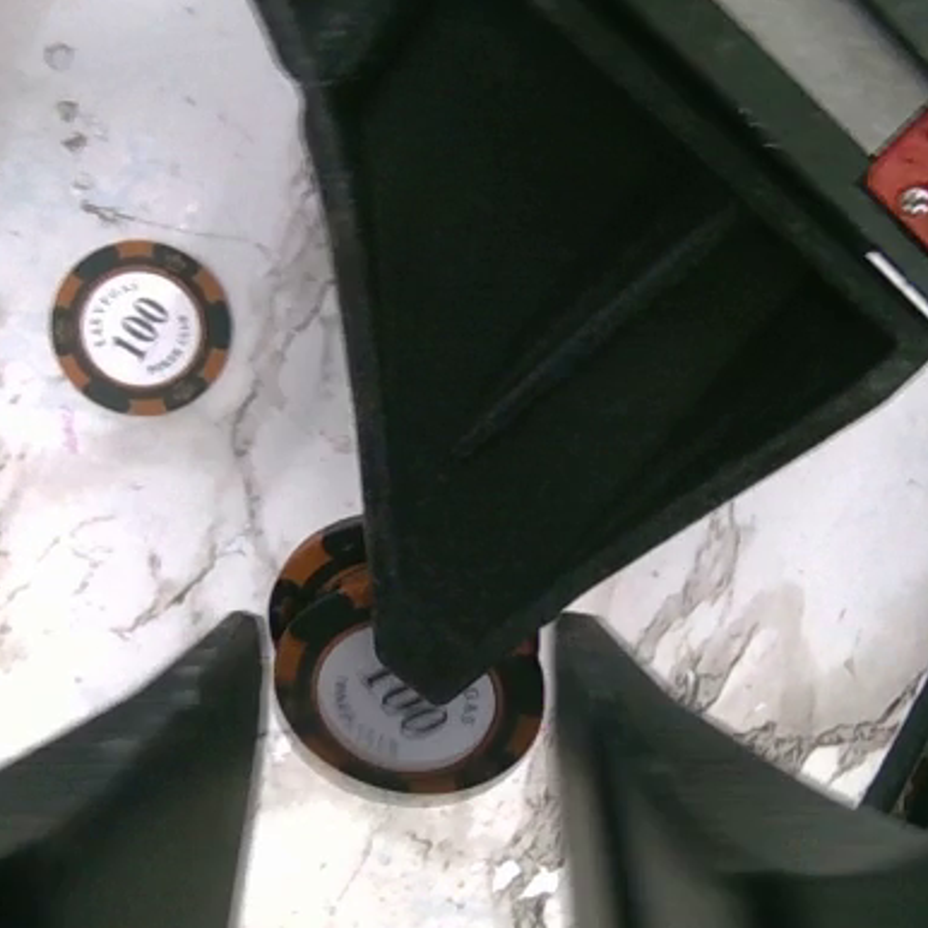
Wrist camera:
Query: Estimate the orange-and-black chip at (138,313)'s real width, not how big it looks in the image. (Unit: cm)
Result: Around 4.0 centimeters, I'd say.
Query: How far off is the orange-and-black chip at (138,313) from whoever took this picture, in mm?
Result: Around 238 millimeters.
